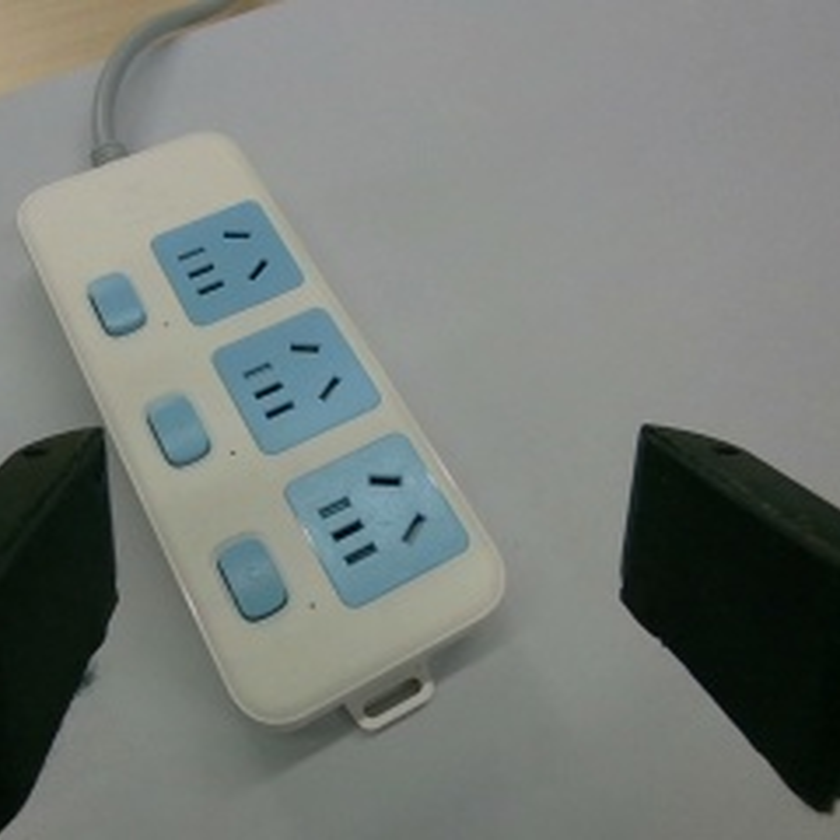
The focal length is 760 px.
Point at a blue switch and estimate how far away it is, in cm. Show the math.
Location: (246, 565)
Edges: (234, 543), (270, 615)
Size in pixels = sqrt((270 - 234)**2 + (615 - 543)**2) = 80 px
Real size ~ 1.8 cm
Distance from the camera = focal length * real size / size in pixels = 760 * 1.8 / 80 = 17.1 cm
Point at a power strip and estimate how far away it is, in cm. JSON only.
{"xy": [330, 551], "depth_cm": 17.9}
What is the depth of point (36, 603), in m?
0.077
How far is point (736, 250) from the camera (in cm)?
26.2
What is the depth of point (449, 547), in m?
0.180
